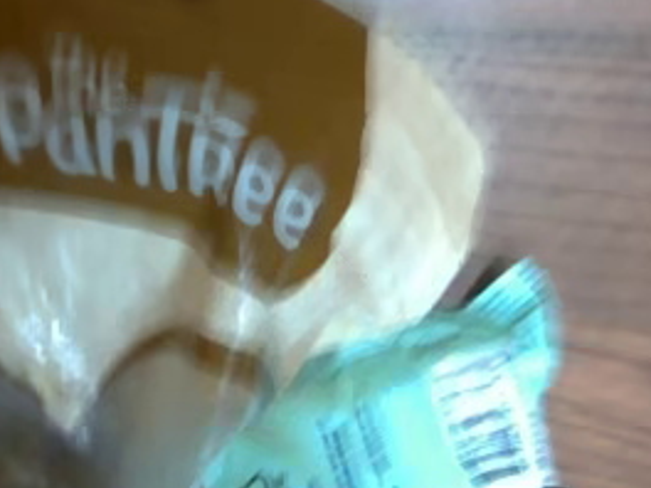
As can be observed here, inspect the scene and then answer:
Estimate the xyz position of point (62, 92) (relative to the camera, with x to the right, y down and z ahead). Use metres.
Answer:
(-0.038, -0.022, 0.112)

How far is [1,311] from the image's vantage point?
0.417ft

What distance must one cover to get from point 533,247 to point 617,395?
0.044 meters

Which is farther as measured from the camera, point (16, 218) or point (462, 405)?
point (462, 405)

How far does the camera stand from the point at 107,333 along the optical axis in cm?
12.5

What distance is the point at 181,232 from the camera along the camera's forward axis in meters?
0.117

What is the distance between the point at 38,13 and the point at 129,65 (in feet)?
0.052

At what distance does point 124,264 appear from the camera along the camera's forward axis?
0.120 metres

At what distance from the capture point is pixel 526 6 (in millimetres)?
171

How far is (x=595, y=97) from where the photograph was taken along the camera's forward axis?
7.05 inches

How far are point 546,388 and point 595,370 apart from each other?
1.2 centimetres

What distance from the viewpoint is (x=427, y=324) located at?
0.171 m

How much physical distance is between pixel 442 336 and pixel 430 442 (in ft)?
0.071

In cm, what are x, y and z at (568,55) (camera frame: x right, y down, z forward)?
(4.9, -3.9, 17.5)

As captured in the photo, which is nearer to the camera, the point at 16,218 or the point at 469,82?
the point at 16,218

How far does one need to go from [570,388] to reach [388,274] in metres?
0.072

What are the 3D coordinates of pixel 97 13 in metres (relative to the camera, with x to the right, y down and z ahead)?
(-0.034, -0.034, 0.115)

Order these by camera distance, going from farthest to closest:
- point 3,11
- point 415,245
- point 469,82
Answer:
point 469,82, point 415,245, point 3,11

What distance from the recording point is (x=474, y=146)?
17.5 centimetres

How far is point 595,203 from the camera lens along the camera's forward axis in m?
0.186

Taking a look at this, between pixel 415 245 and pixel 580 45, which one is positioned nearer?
pixel 415 245

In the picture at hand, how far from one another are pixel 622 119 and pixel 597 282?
3.7 centimetres

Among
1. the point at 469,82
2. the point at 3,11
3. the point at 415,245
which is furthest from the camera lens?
the point at 469,82
